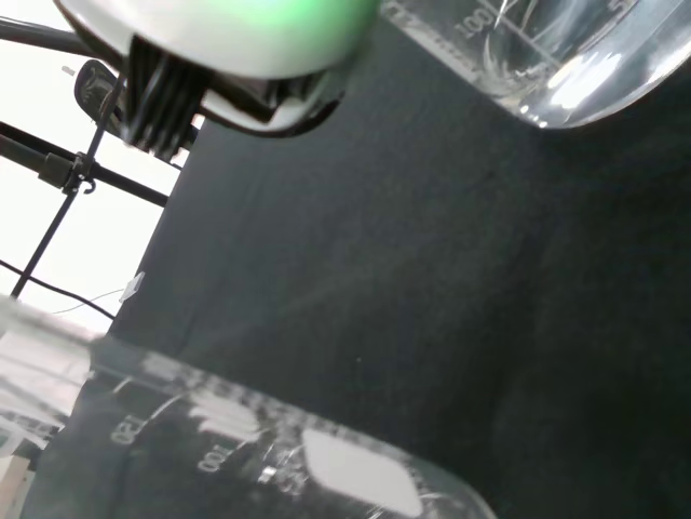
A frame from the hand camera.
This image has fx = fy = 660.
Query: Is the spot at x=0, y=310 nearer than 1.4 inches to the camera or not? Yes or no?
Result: No.
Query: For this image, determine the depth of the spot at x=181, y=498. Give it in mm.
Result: Roughly 80 millimeters from the viewpoint.
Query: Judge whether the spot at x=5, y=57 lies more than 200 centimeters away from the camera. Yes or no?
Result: Yes.
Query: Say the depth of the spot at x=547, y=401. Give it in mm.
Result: 121 millimeters or so.
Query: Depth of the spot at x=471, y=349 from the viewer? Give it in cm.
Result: I'd say 15 centimeters.
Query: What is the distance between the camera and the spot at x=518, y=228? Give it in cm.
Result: About 15 centimeters.
